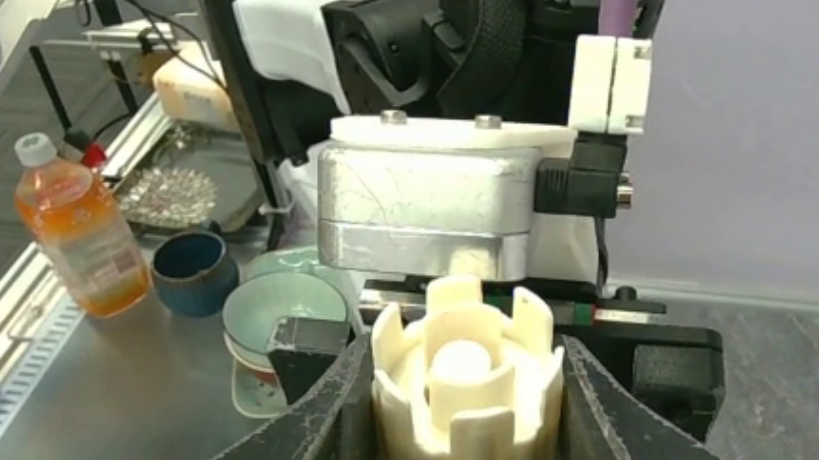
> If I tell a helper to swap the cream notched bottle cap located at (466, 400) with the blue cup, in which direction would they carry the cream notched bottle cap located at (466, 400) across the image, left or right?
left
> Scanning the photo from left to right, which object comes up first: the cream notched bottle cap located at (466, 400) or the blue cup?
the blue cup
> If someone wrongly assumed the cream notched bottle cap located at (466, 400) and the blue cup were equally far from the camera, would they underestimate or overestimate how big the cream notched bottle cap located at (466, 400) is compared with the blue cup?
overestimate
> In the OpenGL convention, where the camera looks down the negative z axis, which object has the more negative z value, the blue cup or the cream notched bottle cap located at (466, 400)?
the blue cup
